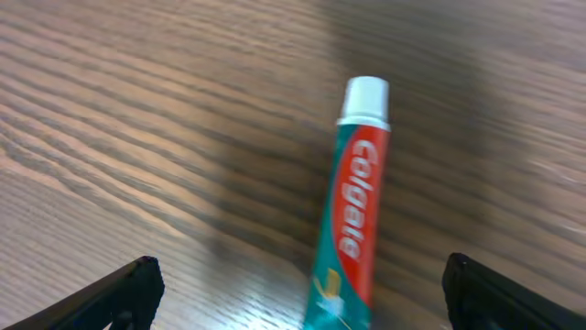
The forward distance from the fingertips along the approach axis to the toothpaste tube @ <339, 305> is 11 mm.
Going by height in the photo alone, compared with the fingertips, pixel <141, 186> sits higher.
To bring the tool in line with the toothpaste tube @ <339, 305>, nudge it right.
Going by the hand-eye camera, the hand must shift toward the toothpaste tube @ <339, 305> down.
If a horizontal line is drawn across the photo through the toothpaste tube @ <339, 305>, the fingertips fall above it.
